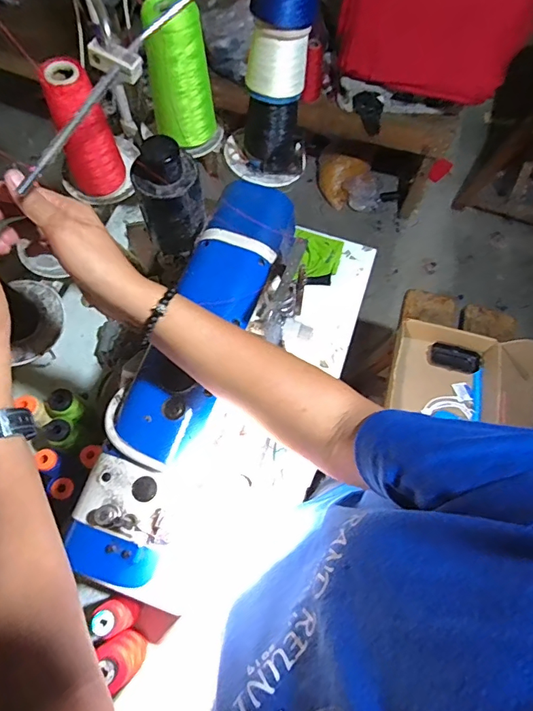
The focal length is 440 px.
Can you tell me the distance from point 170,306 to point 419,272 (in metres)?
1.614

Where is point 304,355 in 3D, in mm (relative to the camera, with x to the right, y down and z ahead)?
(71, -1, 819)

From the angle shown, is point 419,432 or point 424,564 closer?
point 424,564

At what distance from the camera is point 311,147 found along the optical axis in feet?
6.520

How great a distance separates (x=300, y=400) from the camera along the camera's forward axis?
0.368m

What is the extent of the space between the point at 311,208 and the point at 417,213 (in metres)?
0.440

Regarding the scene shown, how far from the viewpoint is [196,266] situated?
518 mm

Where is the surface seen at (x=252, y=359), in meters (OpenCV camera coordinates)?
(-0.012, 0.003, 0.374)

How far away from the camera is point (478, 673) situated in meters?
0.189

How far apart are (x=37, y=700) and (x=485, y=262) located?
1864 millimetres

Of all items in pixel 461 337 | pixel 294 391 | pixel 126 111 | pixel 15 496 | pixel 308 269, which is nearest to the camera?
pixel 15 496

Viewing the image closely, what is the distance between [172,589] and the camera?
680 mm

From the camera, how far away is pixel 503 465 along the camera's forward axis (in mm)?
254

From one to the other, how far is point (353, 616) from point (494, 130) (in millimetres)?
2177

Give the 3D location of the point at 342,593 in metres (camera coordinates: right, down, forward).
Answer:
(0.048, 0.148, 0.276)

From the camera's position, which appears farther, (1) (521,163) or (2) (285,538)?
(1) (521,163)

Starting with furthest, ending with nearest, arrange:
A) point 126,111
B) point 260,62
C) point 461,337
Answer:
point 461,337, point 126,111, point 260,62

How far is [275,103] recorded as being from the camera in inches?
23.24

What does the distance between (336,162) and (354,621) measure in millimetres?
1809

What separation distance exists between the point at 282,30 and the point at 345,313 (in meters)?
0.467

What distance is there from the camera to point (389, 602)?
0.248m

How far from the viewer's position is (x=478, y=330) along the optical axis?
105.8cm

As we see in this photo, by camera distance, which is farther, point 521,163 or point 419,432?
point 521,163
